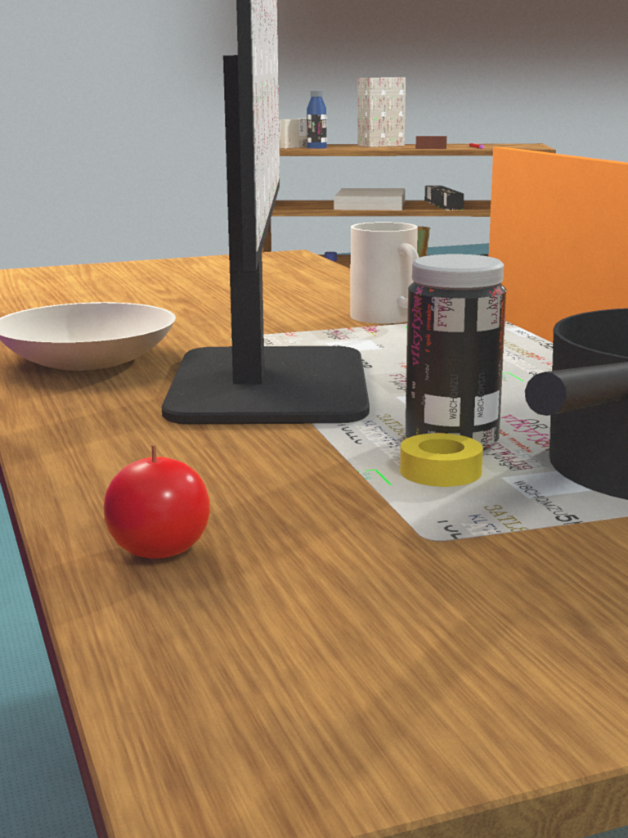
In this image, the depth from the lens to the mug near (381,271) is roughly 119cm.
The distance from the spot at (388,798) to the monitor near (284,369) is 60cm.
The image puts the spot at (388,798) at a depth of 43cm.
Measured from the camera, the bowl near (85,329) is 113cm away.
